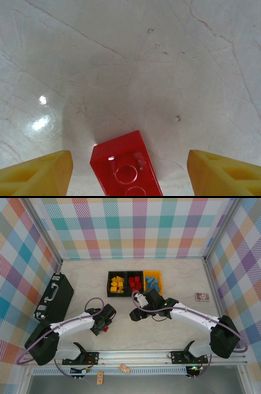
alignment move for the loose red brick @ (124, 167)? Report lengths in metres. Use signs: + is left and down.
0.003, 0.001
